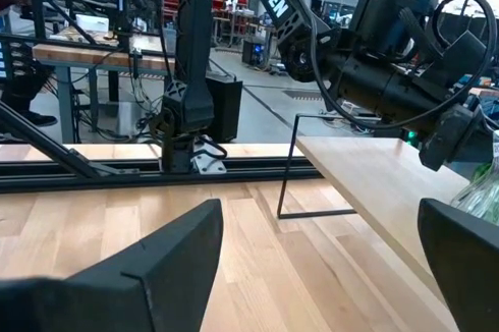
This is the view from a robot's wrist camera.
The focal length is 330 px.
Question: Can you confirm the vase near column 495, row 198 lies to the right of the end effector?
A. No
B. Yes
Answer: B.

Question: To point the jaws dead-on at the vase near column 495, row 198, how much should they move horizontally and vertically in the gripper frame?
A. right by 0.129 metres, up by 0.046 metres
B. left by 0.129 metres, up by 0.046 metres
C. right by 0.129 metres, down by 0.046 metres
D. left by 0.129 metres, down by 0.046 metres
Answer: C.

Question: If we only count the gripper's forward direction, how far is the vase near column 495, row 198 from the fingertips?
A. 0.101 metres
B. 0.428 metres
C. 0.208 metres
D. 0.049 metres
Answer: A.

